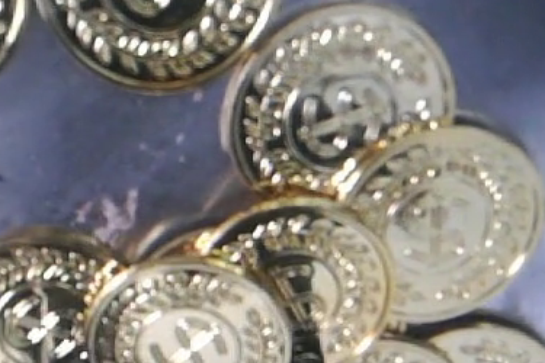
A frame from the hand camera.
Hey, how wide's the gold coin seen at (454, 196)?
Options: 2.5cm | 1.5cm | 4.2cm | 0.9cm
2.5cm
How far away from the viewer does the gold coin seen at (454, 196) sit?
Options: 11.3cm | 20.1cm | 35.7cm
11.3cm
